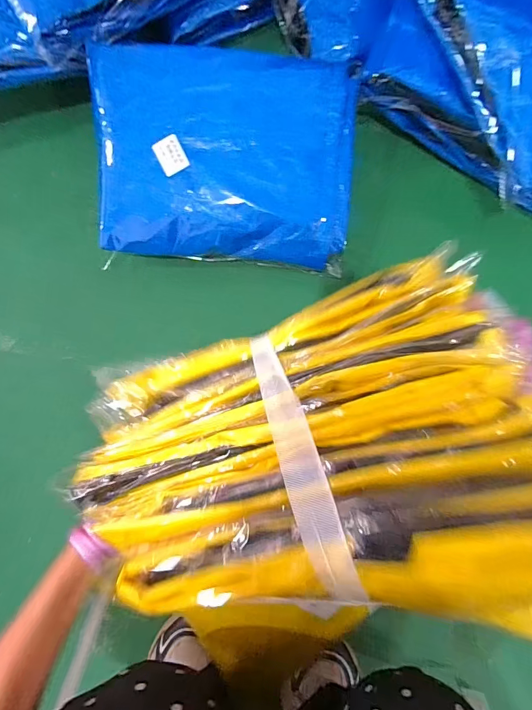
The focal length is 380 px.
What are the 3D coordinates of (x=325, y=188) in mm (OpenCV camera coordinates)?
(74, -204, 464)

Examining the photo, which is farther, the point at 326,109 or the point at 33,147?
the point at 33,147

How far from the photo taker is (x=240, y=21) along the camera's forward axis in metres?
0.537

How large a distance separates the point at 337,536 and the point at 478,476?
0.095 m

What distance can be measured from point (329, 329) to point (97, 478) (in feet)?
0.727

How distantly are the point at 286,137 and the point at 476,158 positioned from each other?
0.261 metres

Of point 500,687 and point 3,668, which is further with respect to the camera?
point 500,687

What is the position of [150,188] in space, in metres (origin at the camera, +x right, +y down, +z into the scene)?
(-0.141, -0.203, 0.462)

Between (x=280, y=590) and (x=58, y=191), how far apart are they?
0.619 metres

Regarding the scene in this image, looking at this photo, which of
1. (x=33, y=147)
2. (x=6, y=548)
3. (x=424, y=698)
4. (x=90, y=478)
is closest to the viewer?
(x=424, y=698)

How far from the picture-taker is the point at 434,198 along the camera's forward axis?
1.862 ft

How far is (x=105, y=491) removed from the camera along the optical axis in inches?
11.21

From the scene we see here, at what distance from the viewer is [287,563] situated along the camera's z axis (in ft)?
0.737

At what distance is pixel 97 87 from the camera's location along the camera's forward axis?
0.453 meters

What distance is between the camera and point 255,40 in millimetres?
555

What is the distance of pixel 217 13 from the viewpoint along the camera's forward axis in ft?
1.717

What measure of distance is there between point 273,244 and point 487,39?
313 millimetres

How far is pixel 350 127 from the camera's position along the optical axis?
46.6cm

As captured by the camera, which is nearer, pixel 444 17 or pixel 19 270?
pixel 444 17

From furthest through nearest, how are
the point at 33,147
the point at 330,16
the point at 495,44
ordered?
the point at 33,147
the point at 330,16
the point at 495,44

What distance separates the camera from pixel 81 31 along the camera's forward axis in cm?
43.4

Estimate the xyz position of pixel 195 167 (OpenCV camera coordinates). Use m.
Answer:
(-0.086, -0.227, 0.458)

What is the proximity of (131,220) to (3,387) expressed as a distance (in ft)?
1.280
